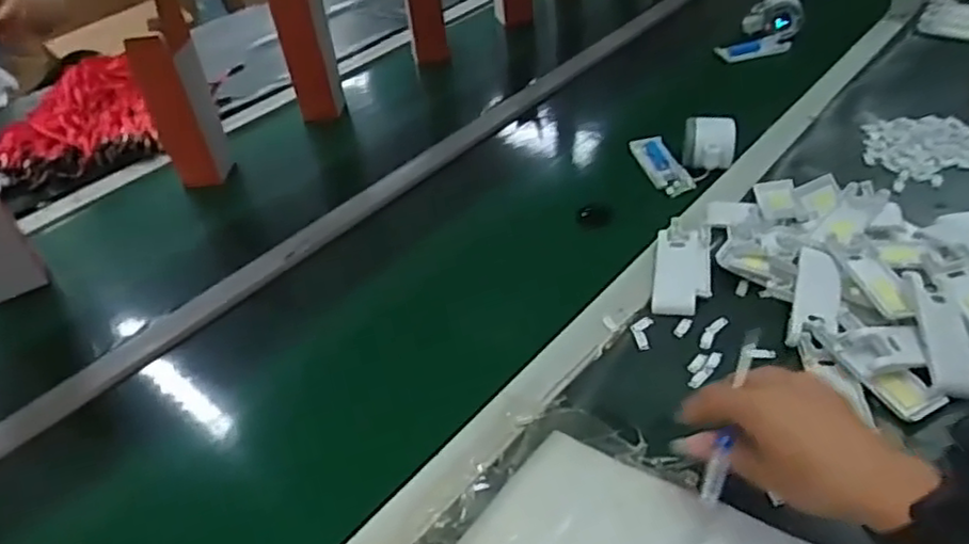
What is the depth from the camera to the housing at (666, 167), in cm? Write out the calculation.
Edge pixels: (639, 139), (682, 193)
True span parallel to the image plane ≈ 8.3 cm
Span in pixels = √((682 − 639)² + (193 − 139)²) = 69 px
Focal length ≈ 700 px
Depth = focal length × true span / span in pixels = 700 × 8.3 / 69 = 84.2 cm
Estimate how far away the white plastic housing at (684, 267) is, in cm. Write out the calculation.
Edge pixels: (679, 217), (670, 315)
True span parallel to the image plane ≈ 9.6 cm
Span in pixels = √((679 − 670)² + (315 − 217)²) = 98 px
Depth = focal length × true span / span in pixels = 700 × 9.6 / 98 = 68.6 cm
